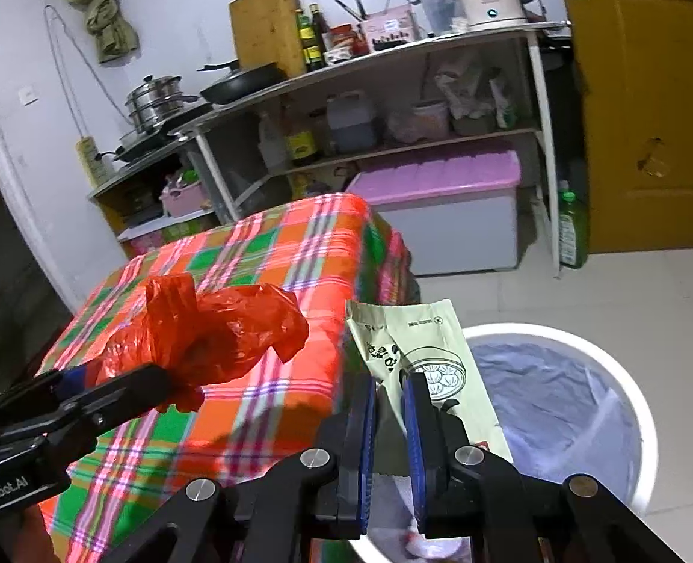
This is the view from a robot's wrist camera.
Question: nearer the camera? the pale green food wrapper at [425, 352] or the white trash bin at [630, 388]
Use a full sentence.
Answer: In this photo, of the pale green food wrapper at [425, 352] and the white trash bin at [630, 388], the one closer to the camera is the pale green food wrapper.

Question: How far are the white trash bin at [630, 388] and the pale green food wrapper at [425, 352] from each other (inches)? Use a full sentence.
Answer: distance from the white trash bin at [630, 388] to the pale green food wrapper at [425, 352] is roughly 7.8 inches

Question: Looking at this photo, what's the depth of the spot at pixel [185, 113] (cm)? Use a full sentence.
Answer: Looking through the camera, the spot at pixel [185, 113] is about 119.8 centimeters away.

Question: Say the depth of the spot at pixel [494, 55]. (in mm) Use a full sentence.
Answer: The spot at pixel [494, 55] has a depth from the camera of 976 millimeters.

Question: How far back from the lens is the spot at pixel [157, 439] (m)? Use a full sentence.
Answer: The depth of the spot at pixel [157, 439] is 0.276 meters.

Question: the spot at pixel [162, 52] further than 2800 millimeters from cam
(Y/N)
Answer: N.

